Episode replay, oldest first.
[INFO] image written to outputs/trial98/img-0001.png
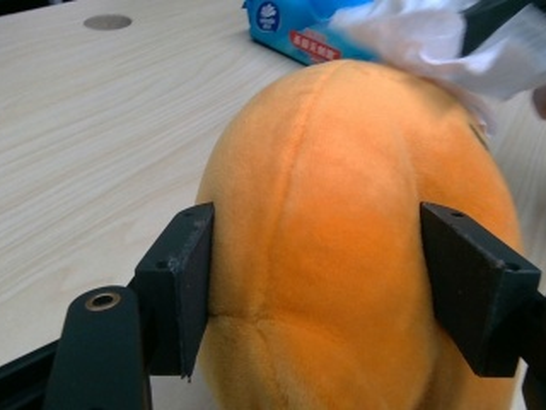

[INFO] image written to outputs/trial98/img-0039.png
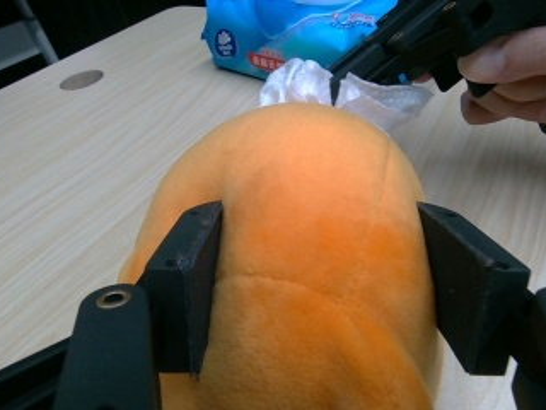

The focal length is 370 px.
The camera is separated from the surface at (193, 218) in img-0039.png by 9 cm.
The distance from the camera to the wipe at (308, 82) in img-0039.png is 17 cm.
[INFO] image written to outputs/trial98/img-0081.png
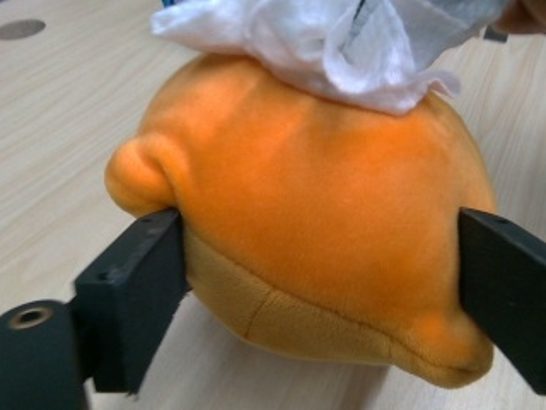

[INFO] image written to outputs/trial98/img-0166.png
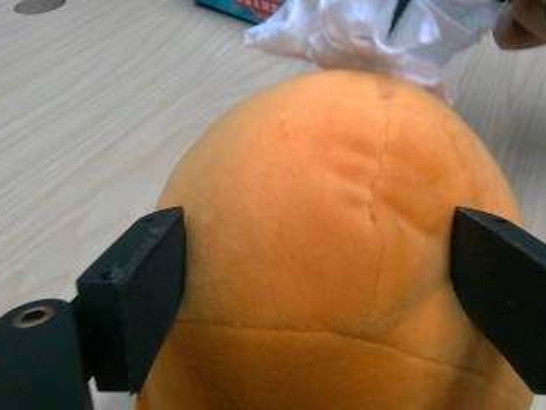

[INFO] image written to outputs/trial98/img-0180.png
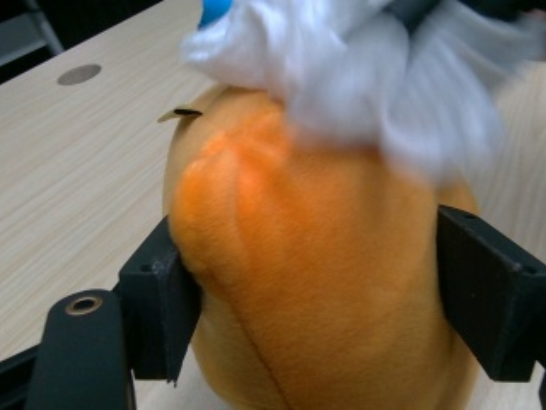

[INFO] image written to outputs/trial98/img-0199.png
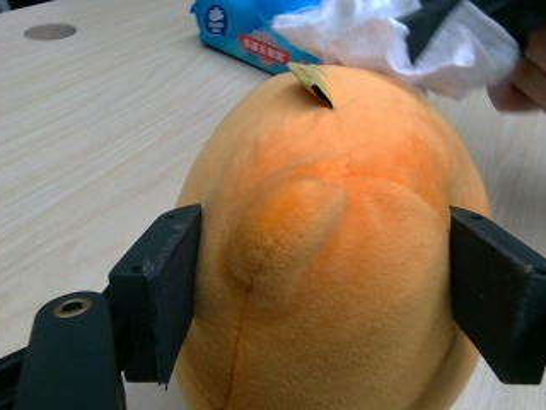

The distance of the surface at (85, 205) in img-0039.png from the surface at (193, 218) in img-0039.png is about 21 cm.
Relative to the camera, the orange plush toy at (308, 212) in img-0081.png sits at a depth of 8 cm.
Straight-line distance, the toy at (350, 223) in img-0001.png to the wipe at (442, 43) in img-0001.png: 9 cm.
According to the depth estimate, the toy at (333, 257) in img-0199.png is 7 cm from the camera.
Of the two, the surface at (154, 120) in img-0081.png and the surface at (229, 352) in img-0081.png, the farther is the surface at (229, 352) in img-0081.png.
